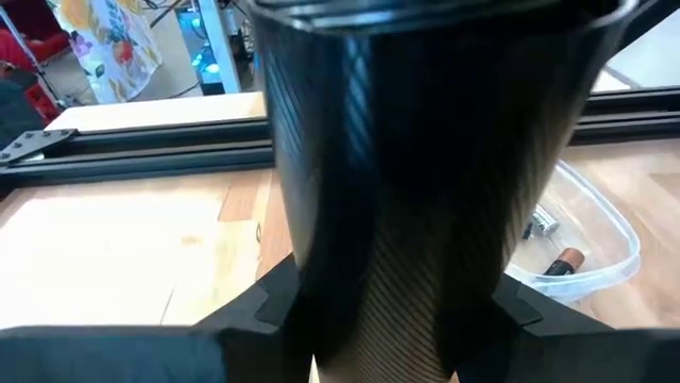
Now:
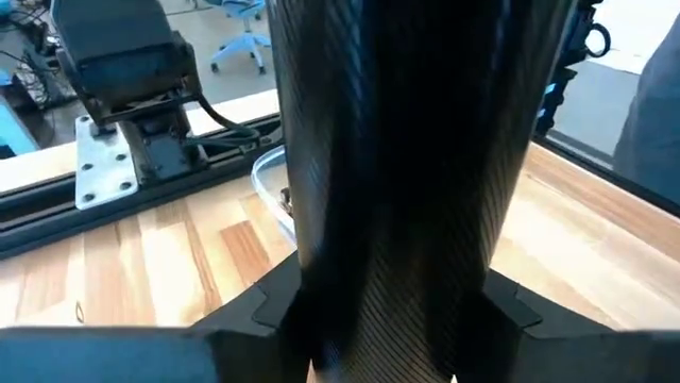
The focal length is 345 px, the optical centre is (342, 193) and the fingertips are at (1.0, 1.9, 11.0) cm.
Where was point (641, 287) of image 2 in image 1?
out of view
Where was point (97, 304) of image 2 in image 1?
[272, 230]
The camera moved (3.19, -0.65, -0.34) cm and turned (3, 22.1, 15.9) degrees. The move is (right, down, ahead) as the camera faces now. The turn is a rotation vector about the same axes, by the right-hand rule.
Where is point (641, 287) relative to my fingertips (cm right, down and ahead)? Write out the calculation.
Match in image 1: out of view, so can't triangulate
Estimated depth ~ 25.4 cm
Right of the camera ~ 22.3 cm
Down from the camera ~ 7.0 cm
Offset = (right, down, depth) - fingertips = (22.3, 7.0, 25.4) - (1.0, 1.9, 11.0) = (21.3, 5.1, 14.4) cm
Between the fingers? no
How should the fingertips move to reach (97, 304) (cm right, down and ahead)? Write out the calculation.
Match in image 1: (272, 230)
Lens distortion: small, but the point shifts too little to triangulate reliably
Estimated depth ~ 25.7 cm
Right of the camera ~ -18.5 cm
Down from the camera ~ 8.4 cm
Offset = (right, down, depth) - fingertips = (-18.5, 8.4, 25.7) - (1.0, 1.9, 11.0) = (-19.5, 6.5, 14.7) cm
Between the fingers? no
